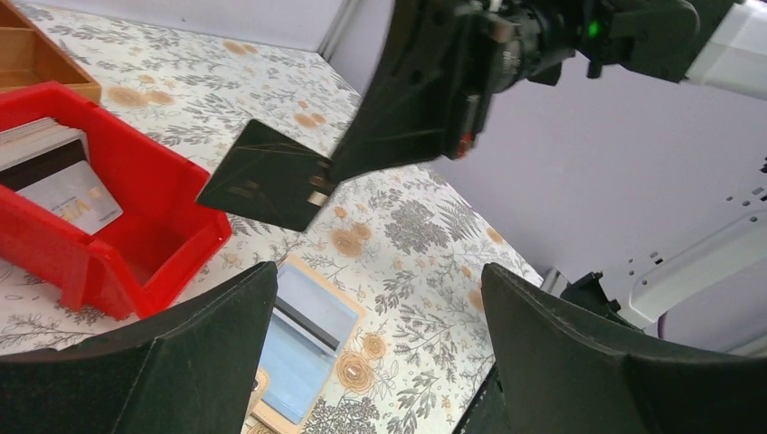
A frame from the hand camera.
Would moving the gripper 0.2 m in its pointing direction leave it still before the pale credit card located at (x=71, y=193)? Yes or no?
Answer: no
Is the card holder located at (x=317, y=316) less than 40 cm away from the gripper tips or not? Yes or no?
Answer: yes
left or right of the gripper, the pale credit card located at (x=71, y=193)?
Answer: left
